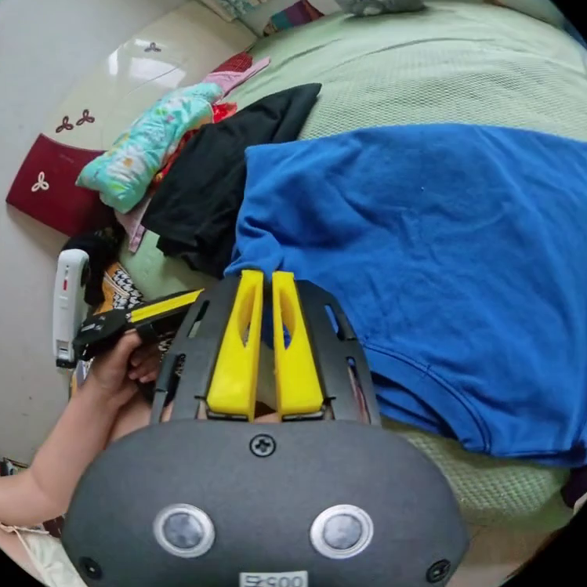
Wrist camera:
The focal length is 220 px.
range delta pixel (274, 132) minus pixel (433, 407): 0.173 meters.
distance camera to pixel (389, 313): 0.195 meters.
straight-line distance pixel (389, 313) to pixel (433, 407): 0.092 meters.
